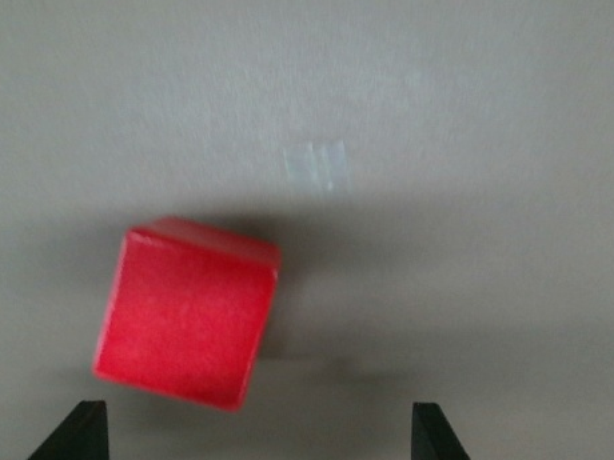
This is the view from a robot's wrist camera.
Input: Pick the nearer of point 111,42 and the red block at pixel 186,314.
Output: The red block at pixel 186,314.
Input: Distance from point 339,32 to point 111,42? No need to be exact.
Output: 9 cm.
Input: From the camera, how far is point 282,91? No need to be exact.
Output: 20 cm.
